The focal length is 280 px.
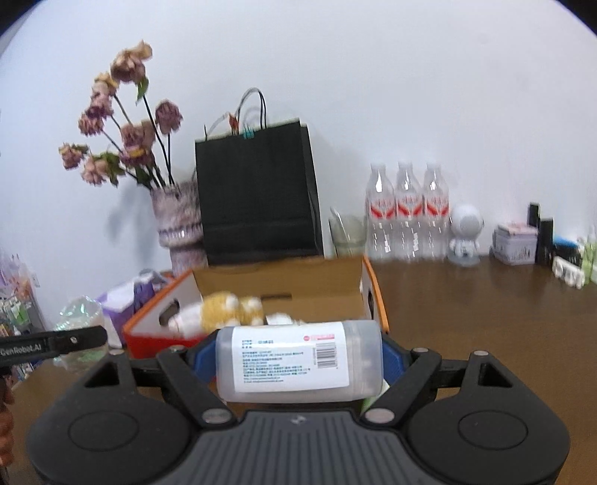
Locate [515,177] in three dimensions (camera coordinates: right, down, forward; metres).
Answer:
(0.536, -0.228, 0.504)

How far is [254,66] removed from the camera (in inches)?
21.04

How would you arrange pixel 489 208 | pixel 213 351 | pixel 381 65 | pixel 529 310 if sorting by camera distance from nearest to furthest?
pixel 213 351
pixel 529 310
pixel 381 65
pixel 489 208

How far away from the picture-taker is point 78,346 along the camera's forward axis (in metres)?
0.15

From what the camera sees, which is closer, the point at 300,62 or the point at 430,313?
the point at 430,313

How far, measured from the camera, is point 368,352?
111 mm

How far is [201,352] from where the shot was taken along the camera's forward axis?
0.343 ft

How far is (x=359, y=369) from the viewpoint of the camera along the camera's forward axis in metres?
0.11

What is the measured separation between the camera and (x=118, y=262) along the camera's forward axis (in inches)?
32.65

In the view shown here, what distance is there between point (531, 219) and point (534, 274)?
173 mm

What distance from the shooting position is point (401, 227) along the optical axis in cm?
57.3

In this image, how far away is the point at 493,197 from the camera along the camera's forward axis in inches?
21.30

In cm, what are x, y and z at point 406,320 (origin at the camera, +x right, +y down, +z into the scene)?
(16.0, 7.6, 38.9)

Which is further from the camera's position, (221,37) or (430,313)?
(221,37)

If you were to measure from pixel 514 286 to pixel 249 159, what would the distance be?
589 mm

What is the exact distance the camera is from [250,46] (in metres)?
0.51

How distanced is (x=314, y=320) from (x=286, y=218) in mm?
223

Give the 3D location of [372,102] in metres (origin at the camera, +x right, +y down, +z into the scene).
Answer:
(0.163, -0.374, 0.525)

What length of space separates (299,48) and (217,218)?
454 mm

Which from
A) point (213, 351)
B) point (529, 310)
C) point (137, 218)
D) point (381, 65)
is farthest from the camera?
point (137, 218)

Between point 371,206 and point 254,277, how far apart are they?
0.28m

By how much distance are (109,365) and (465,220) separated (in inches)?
24.59

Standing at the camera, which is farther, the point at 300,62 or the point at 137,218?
the point at 137,218
